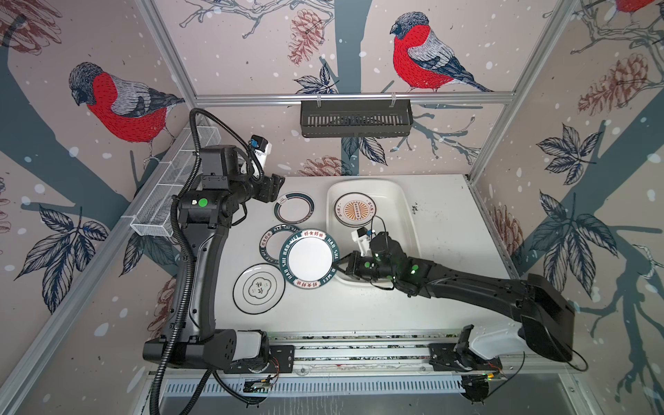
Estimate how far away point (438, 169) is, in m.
1.24
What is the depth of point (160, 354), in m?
0.37
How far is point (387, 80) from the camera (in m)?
0.93
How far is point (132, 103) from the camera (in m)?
0.70
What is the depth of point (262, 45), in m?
0.84
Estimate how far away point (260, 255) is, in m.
0.96
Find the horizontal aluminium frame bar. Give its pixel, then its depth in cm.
(245, 100), 90.1 cm
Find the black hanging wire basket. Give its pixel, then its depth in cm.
(320, 118), 95.8 cm
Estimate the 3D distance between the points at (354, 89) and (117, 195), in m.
0.82
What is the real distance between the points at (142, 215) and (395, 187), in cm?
88.3
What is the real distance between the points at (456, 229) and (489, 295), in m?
0.62
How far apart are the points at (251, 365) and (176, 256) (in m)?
0.45
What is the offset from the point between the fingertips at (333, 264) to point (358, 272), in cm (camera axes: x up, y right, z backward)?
0.0, 6.8, 8.0
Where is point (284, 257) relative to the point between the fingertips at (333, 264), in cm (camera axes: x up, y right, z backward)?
2.2, -14.6, -0.3
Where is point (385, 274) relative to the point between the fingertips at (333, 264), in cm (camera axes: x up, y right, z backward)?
0.4, 13.5, 11.1
